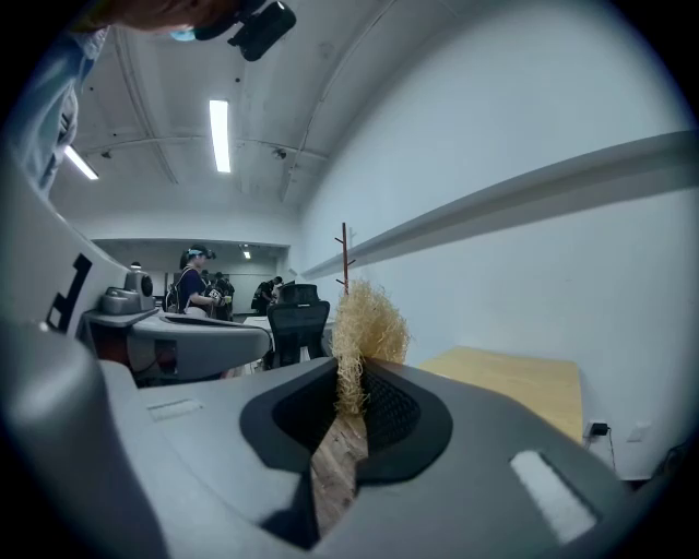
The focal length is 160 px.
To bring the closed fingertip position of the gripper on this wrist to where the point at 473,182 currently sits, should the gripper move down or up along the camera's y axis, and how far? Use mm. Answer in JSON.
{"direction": "up", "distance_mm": 464}

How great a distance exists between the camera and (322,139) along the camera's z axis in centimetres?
179.2

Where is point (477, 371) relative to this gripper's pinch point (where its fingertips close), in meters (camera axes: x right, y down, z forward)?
(0.477, 0.301, 0.372)

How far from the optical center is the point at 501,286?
59.0cm

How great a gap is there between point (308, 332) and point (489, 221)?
4.610ft

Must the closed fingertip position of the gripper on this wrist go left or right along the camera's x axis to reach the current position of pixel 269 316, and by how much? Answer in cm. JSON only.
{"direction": "left", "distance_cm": 59.6}

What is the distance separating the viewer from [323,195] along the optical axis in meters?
2.160

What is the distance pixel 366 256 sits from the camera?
5.075ft

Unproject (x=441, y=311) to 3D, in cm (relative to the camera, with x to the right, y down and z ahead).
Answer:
(51.8, 19.9, 87.6)

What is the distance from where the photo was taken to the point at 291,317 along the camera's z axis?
3.904 feet

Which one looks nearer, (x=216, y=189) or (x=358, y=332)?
(x=358, y=332)

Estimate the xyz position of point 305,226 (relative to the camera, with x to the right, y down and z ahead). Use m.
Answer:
(-0.881, -0.956, 2.966)

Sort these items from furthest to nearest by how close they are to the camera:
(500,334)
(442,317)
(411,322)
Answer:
1. (411,322)
2. (442,317)
3. (500,334)

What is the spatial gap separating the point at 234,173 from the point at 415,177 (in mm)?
3173

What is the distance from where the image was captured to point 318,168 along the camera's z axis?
2.354m

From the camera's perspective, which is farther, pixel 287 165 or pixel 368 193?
pixel 287 165

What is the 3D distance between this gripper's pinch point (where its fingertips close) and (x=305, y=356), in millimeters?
1352

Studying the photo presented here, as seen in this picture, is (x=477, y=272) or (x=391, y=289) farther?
(x=391, y=289)

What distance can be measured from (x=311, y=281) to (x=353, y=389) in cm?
306.0

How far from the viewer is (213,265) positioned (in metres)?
3.678

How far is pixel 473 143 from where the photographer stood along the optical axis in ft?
1.721

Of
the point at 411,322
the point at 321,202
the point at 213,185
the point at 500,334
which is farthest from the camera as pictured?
the point at 213,185

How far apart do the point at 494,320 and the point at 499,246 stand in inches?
13.47

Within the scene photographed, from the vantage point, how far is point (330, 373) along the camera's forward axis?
0.295 feet

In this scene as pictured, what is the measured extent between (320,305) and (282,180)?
277.7 centimetres

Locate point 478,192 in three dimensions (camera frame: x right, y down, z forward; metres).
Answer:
(0.542, -0.363, 0.558)

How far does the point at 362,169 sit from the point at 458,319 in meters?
1.403
